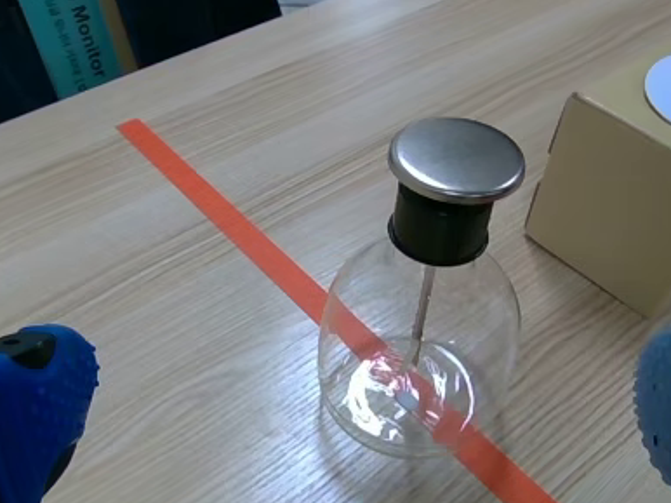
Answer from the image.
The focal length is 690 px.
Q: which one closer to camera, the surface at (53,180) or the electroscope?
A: the electroscope
